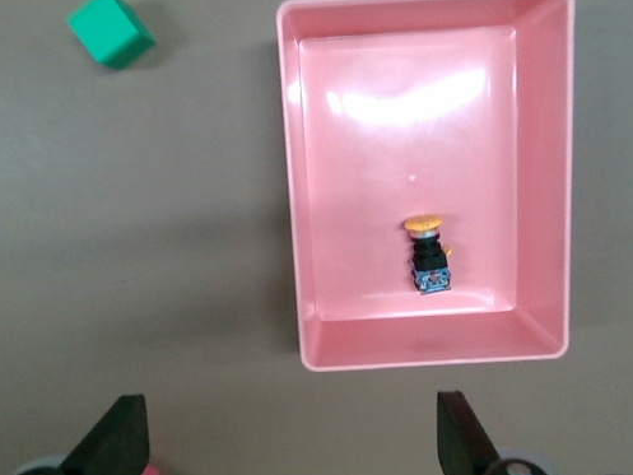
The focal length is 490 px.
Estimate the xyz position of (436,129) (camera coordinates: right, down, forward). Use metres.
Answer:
(0.122, -0.111, 0.498)

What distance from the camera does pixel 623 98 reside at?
0.48 metres

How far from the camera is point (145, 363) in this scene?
564mm

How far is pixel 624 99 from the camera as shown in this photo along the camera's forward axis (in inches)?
19.10

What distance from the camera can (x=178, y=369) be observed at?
56.4cm

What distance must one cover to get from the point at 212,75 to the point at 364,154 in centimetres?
17.5

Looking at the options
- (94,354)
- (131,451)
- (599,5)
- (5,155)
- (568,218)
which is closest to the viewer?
(131,451)

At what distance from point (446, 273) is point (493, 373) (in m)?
0.14

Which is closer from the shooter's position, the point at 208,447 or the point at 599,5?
the point at 599,5

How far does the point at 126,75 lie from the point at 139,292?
23.0 cm

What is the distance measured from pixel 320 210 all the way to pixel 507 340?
227 millimetres

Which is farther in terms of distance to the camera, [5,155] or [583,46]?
[5,155]

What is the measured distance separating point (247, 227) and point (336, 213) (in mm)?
96

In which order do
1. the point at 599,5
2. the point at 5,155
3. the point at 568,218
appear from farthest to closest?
1. the point at 5,155
2. the point at 599,5
3. the point at 568,218

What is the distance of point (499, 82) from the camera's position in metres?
0.48

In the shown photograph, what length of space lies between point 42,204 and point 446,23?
455 mm

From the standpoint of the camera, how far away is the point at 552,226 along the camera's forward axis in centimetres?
44.6

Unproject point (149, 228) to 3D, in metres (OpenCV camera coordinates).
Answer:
(-0.179, -0.010, 0.531)

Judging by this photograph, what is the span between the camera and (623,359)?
542 mm

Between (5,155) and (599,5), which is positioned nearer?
(599,5)

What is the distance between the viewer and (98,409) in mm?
578

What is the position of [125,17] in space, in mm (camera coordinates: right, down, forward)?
(-174, -201, 443)

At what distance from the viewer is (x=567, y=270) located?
42.9cm
